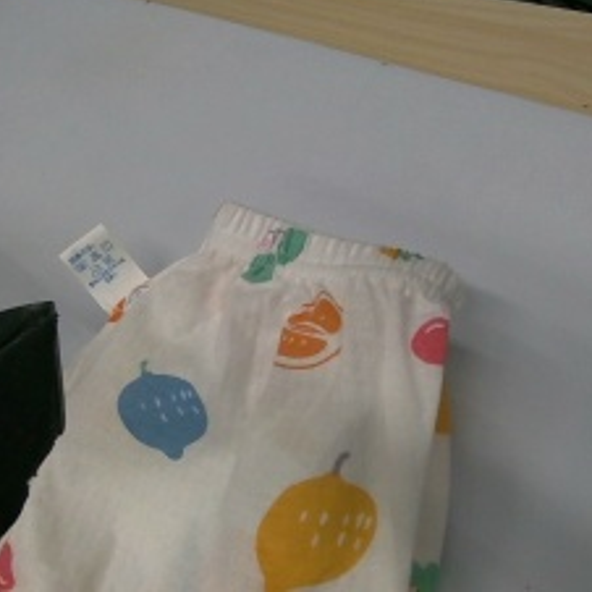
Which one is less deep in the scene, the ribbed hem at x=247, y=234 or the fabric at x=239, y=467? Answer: The fabric
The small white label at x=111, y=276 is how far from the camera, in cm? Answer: 22.0 centimeters
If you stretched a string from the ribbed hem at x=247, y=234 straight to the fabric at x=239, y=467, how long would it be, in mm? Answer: 80 millimeters
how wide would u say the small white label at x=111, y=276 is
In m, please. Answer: 0.019 meters
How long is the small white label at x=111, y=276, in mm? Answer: 28 millimeters
